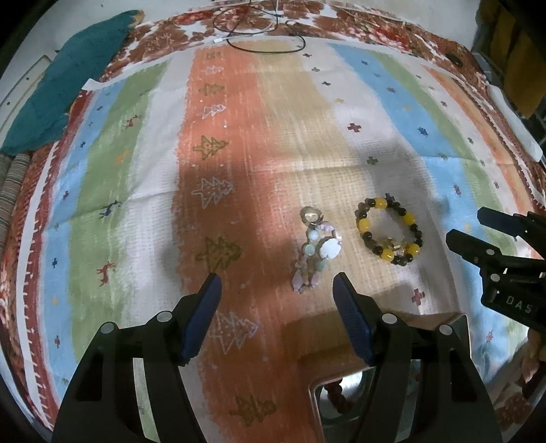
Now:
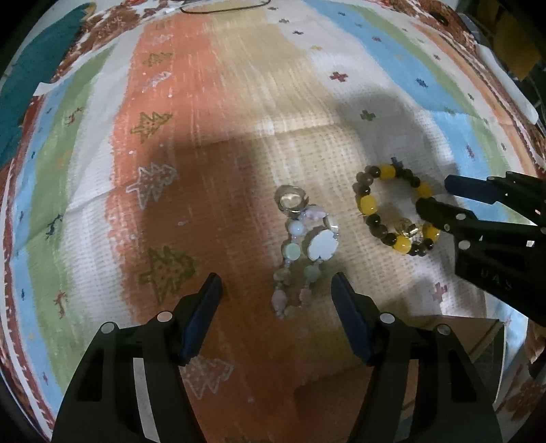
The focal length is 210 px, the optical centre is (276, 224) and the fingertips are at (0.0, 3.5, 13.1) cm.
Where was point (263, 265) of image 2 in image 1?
[287, 256]
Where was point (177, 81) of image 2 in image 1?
[230, 115]
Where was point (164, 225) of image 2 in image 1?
[220, 222]
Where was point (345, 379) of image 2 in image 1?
[338, 353]
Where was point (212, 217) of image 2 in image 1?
[256, 221]
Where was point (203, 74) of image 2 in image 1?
[251, 113]
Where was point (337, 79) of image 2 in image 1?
[353, 129]
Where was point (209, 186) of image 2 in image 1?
[255, 200]
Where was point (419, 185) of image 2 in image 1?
[405, 214]
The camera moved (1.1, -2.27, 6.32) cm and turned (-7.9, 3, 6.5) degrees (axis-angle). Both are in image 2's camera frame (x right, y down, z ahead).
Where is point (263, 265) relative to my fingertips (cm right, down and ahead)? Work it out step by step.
Same point in image 1: (287, 256)
Lens distortion: small
With the camera's turn undone = (287, 256) rotated by (7.9, -3, -6.5) degrees = (278, 226)
Parallax in y = 226 − 265 = -39 px
Pixels from centre = 226 − 224 = 2 px
Depth = (focal length × move down − pixels from centre × move ahead) ÷ parallax = (210 × (-2.27) − 2 × 6.32) ÷ (-39) = (-476.7 − 12.64) ÷ (-39) = -489.34 ÷ (-39) = 12.5 cm
Right of the camera = (x − centre x) × depth ÷ focal length = (263 − 276) × 12.5 ÷ 210 = -0.8 cm
Down from the camera = (y − centre y) × depth ÷ focal length = (265 − 224) × 12.5 ÷ 210 = 2.4 cm
Offset = (right, down, depth) − fingertips = (-0.8, 2.4, 12.5) − (0.0, 3.5, 13.1) = (-0.8, -1.1, -0.6) cm
Between the fingers? maybe
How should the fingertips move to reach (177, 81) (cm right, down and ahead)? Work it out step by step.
Same point in image 1: (230, 115)
Lens distortion: too large to triangulate
Depth by eye ≈ 16.0 cm
Right of the camera ≈ -10.1 cm
Down from the camera ≈ -14.6 cm
Offset = (right, down, depth) − fingertips = (-10.1, -14.6, 16.0) − (0.0, 3.5, 13.1) = (-10.1, -18.1, 2.9) cm
Between the fingers? no
